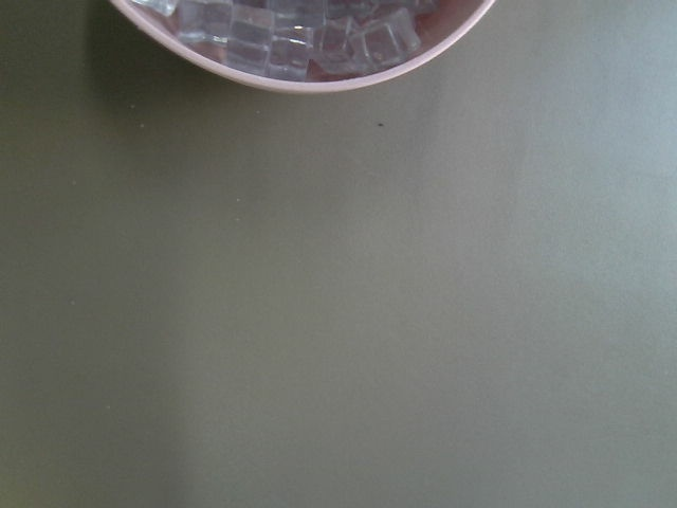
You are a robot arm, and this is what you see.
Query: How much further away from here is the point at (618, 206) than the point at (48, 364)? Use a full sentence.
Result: Depth-wise, the point at (618, 206) exceeds the point at (48, 364) by 0.049 m.
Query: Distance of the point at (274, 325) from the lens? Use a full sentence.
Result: The point at (274, 325) lies at roughly 0.299 m from the camera.
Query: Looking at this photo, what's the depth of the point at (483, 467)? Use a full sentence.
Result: Seen from the camera, the point at (483, 467) lies at a depth of 0.332 m.
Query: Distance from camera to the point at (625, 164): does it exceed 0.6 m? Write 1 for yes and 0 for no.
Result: 0
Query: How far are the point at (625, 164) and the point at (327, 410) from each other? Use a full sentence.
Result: A string stretched from the point at (625, 164) to the point at (327, 410) would measure 0.255 m.
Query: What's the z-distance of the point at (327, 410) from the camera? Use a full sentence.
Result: Looking through the camera, the point at (327, 410) is about 0.310 m away.
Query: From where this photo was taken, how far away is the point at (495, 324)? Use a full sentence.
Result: The point at (495, 324) sits 0.323 m from the camera.
